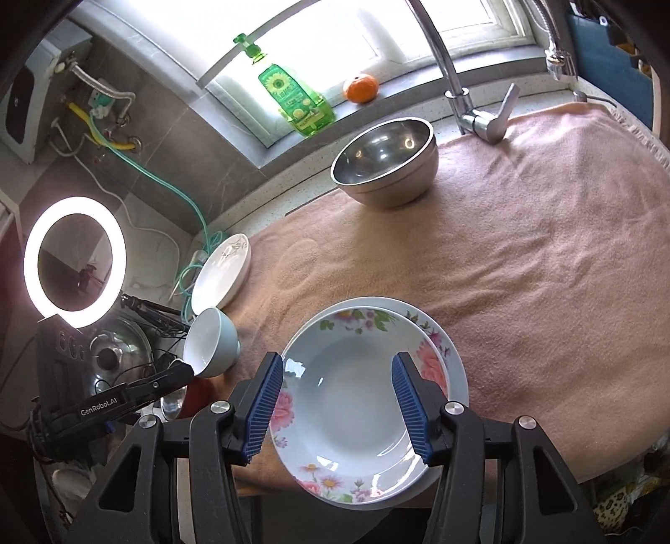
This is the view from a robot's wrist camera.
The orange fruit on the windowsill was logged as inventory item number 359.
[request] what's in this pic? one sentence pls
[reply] A two-armed gripper setup reaches over floral dishes on a pinkish-brown cloth by a kitchen window, with a metal bowl, a faucet and a green bottle nearby.
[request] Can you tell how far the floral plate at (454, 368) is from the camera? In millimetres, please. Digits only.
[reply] 176
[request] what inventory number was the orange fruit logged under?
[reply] The orange fruit was logged as item number 359.
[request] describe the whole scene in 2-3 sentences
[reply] It's a wide-angle view of a kitchen counter covered with a pinkish-brown cloth, with two black grippers with blue pads at a stack of floral dishes. A metal bowl and a faucet sit toward the back, and a green bottle and an orange fruit are on the windowsill. On the left there's a lit ring light, some white dishes, and hoses and cables along the grey tiled wall.
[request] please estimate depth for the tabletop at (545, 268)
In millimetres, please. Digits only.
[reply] 183
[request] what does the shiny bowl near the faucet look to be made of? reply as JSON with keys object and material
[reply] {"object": "bowl", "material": "metal"}
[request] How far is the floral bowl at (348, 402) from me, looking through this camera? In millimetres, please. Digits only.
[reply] 233
